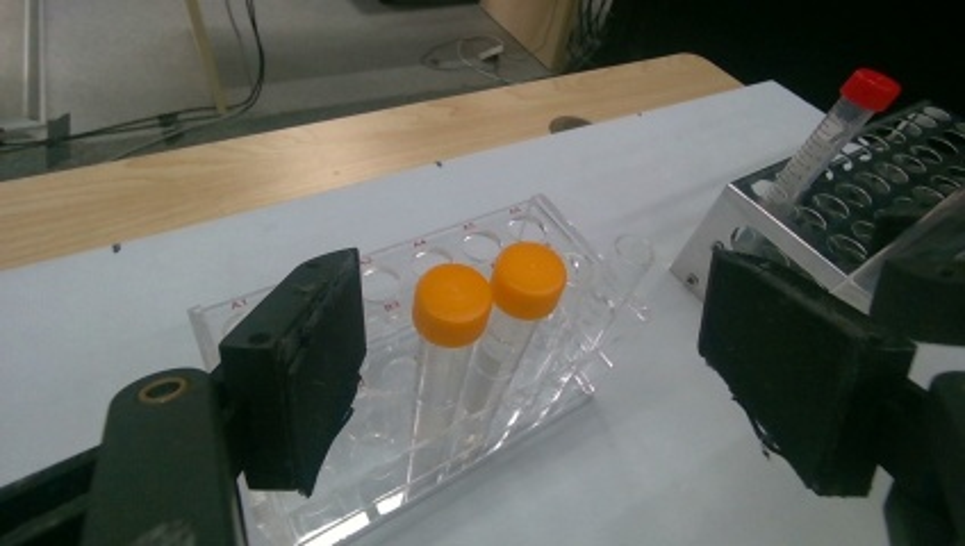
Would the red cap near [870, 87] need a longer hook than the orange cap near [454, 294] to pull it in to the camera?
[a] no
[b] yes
[b]
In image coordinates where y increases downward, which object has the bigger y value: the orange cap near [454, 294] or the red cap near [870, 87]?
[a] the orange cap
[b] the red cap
[a]
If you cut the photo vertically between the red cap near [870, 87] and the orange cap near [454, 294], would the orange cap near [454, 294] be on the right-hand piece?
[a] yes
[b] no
[b]
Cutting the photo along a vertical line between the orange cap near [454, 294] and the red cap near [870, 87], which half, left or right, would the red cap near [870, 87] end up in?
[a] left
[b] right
[b]
